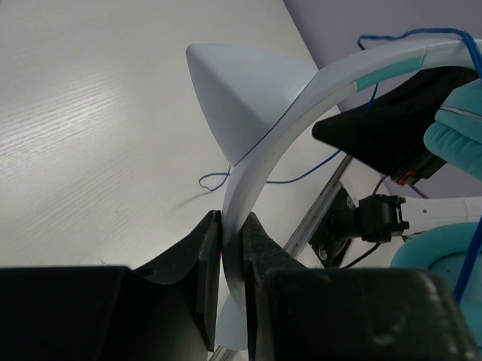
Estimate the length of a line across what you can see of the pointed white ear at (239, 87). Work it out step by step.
Real size ≈ 4.4 cm
Endpoints: (190, 46), (278, 120)
Size in the image = √((278 - 190)² + (120 - 46)²) = 115 px
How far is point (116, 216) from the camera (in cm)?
34.8
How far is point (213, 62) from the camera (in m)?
0.11
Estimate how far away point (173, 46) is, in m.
0.46
